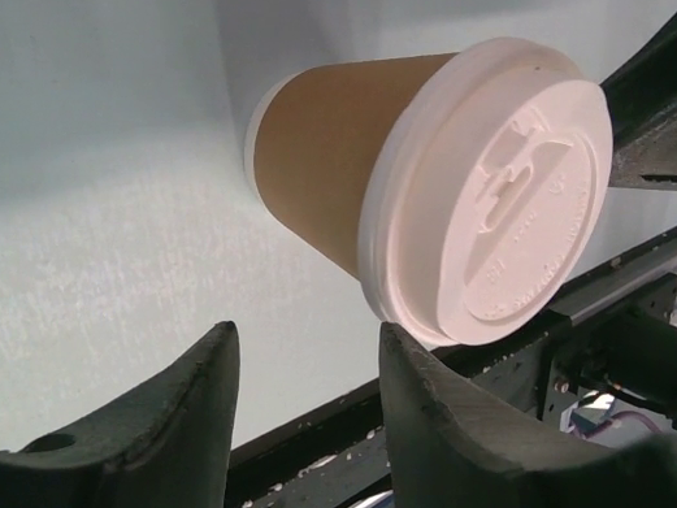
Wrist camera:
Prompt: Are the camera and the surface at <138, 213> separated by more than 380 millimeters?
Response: No.

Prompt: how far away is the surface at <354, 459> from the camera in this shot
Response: 315 millimeters.

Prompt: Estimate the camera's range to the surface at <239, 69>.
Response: 202 millimeters.

